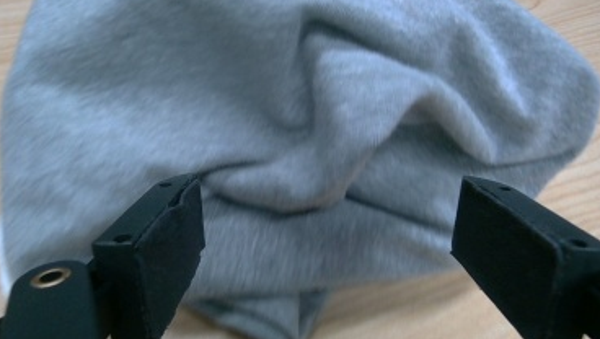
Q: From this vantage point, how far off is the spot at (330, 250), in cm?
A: Roughly 13.4 centimetres.
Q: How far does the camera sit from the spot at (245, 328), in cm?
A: That's 12.1 centimetres.
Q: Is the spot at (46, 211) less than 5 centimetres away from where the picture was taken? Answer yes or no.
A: no
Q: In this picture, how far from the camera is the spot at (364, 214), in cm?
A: Close to 14.3 centimetres.
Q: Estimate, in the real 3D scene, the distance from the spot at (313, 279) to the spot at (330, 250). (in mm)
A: The distance is about 13 millimetres.
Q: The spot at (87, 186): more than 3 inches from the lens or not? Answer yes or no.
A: yes
